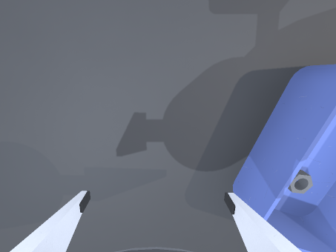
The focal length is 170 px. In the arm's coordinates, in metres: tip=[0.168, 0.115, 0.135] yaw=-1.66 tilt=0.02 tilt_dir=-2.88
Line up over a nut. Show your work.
Nut: pixel (301, 183)
Spot straight below the gripper: (156, 165)
Error right in the image ≈ 0.140 m
Error up in the image ≈ -0.014 m
Image right, in the arm's axes = (cos(yaw), sin(yaw)) = (cos(-1.66), sin(-1.66)) = (-0.089, -0.996)
Image up, in the arm's axes = (-sin(yaw), cos(yaw)) = (0.996, -0.089)
Move = error right × image right + error up × image up = 0.140 × (-0.089, -0.996) + (-0.014) × (0.996, -0.089) = (-0.026, -0.138) m
Target = tip + move = (0.168, 0.115) + (-0.026, -0.138) = (0.142, -0.023) m
Length of the move = √((-0.026)² + (-0.138)²) = 0.140 m
Lined up already (within 0.02 m)? 0.140 ≥ 0.02, so no
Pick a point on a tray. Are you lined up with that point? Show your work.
Tray: pixel (334, 165)
Spot straight below the gripper: (156, 165)
Error right in the image ≈ 0.171 m
Error up in the image ≈ 0.002 m
Image right, in the arm's axes = (cos(yaw), sin(yaw)) = (cos(-1.66), sin(-1.66)) = (-0.089, -0.996)
Image up, in the arm's axes = (-sin(yaw), cos(yaw)) = (0.996, -0.089)
Move = error right × image right + error up × image up = 0.171 × (-0.089, -0.996) + 0.002 × (0.996, -0.089) = (-0.013, -0.170) m
Target = tip + move = (0.168, 0.115) + (-0.013, -0.170) = (0.155, -0.055) m
Length of the move = √((-0.013)² + (-0.170)²) = 0.170 m
Lined up (within 0.02 m)? 0.170 ≥ 0.02, so no
